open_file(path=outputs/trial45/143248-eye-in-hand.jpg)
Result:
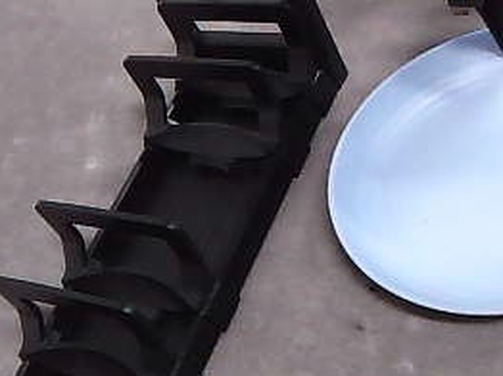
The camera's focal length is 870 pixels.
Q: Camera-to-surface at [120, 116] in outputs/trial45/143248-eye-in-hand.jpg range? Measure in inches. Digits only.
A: 26.1
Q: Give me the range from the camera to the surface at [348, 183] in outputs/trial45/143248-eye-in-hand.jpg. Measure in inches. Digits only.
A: 20.4
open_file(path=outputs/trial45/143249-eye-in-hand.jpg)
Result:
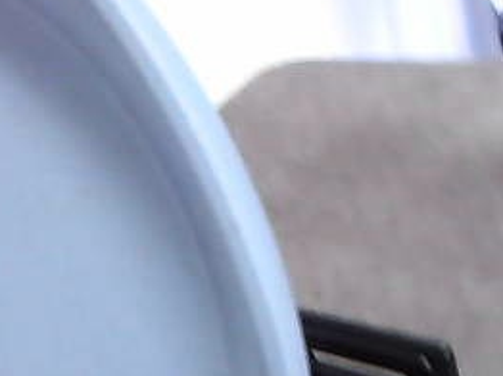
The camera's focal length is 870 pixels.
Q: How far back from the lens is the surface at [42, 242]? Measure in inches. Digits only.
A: 5.9
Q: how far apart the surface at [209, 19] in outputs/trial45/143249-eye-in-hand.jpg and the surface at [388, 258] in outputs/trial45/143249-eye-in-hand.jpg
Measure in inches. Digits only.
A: 16.0
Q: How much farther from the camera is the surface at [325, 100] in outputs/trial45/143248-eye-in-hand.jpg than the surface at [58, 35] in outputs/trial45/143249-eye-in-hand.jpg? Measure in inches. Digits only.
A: 17.4
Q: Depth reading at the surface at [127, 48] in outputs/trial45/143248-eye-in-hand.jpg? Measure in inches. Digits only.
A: 27.9
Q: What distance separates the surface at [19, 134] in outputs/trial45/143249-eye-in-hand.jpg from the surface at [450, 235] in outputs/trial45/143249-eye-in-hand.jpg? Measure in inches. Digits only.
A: 22.3
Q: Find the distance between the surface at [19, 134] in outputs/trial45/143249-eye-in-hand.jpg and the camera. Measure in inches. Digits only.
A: 5.8
